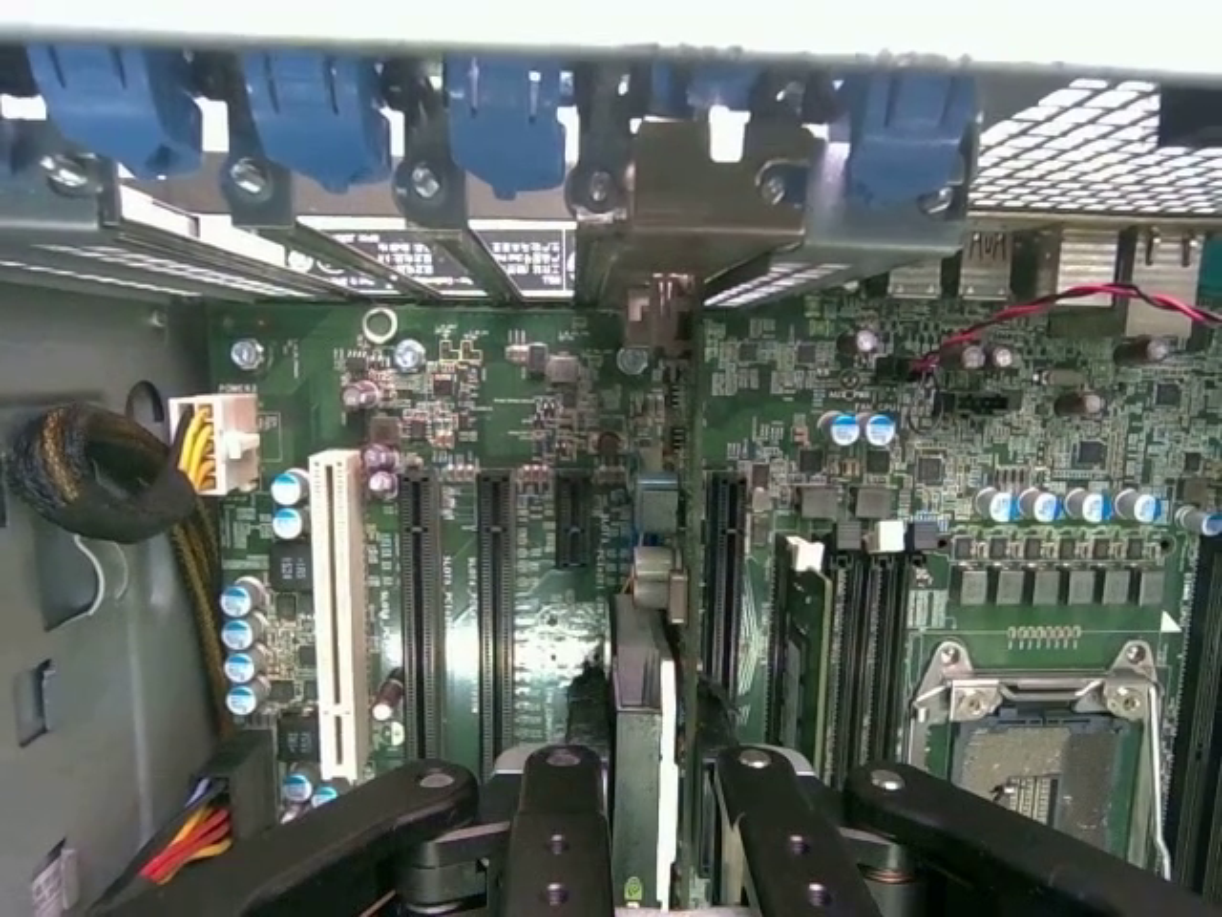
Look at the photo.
* **range to the white connector near (338,593):** 19.3 cm
* **the green motherboard near (535,384) → the case among blue retaining clips near (716,191) length:** 11.6 cm
* **grip width for the white connector near (338,593):** 1.3 cm
* **the white connector near (338,593) len:** 8.7 cm
* **the square silver processor socket near (1041,717) camera depth:** 21.7 cm
* **the case among blue retaining clips near (716,191) camera range:** 8.9 cm
